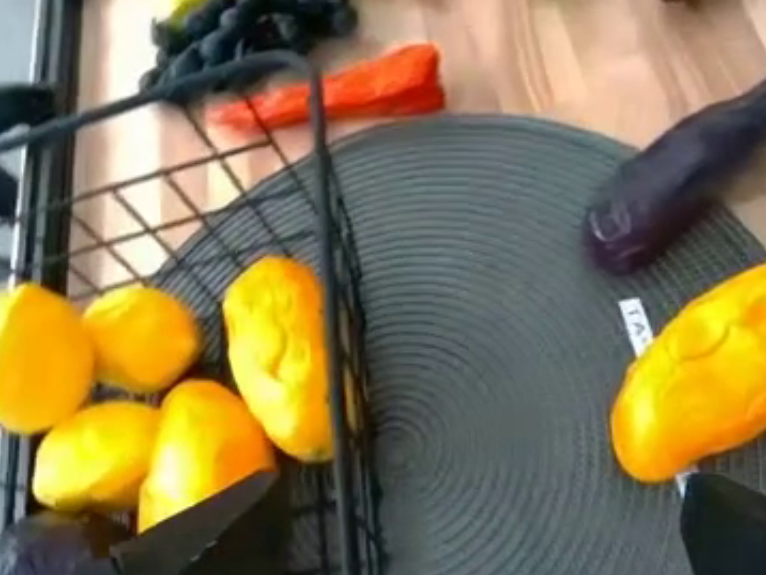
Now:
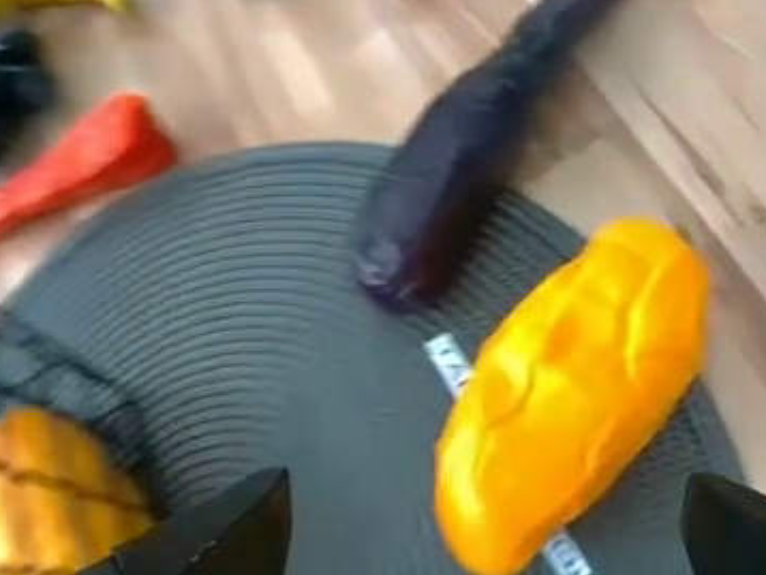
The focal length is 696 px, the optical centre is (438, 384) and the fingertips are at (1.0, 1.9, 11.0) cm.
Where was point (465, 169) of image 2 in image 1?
[697, 176]
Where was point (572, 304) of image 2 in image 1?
out of view
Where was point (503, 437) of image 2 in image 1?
[691, 369]
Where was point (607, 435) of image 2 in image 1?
out of view
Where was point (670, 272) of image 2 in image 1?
out of view
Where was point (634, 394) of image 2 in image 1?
out of view
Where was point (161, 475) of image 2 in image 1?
[370, 343]
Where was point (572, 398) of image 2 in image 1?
[754, 355]
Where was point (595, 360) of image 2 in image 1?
out of view
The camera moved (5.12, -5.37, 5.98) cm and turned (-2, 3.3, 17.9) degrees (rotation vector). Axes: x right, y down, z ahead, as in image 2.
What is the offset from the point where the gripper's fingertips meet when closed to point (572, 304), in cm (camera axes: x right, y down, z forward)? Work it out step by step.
In image 1: out of view, so can't triangulate
Depth by eye ≈ 19.4 cm
Right of the camera = (x − centre x) × depth ÷ focal length = (572 − 438) × 19.4 ÷ 696 = 3.7 cm
Down from the camera = (y − centre y) × depth ÷ focal length = (304 − 384) × 19.4 ÷ 696 = -2.2 cm
Offset = (right, down, depth) − fingertips = (3.7, -2.2, 19.4) − (1.0, 1.9, 11.0) = (2.7, -4.1, 8.4) cm
Between the fingers? no
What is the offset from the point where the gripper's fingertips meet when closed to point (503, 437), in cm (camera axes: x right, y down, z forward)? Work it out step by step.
In image 1: (691, 369)
Lens distortion: small
Corrected for the turn = (691, 369) rotated by (2, -3.3, -17.9) degrees = (628, 276)
Disparity in y = 276 − 437 = -161 px
Pixels from centre = 276 − 384 = -108 px
Depth = (focal length × move down − pixels from centre × move ahead) ÷ disparity = (696 × (-5.37) − (-108) × 5.98) ÷ (-161) = (-3737.52 − (-645.84)) ÷ (-161) = -3091.68 ÷ (-161) = 19.2 cm
Right of the camera = (x − centre x) × depth ÷ focal length = (503 − 438) × 19.2 ÷ 696 = 1.8 cm
Down from the camera = (y − centre y) × depth ÷ focal length = (437 − 384) × 19.2 ÷ 696 = 1.5 cm
Offset = (right, down, depth) − fingertips = (1.8, 1.5, 19.2) − (1.0, 1.9, 11.0) = (0.8, -0.4, 8.2) cm
Between the fingers? no
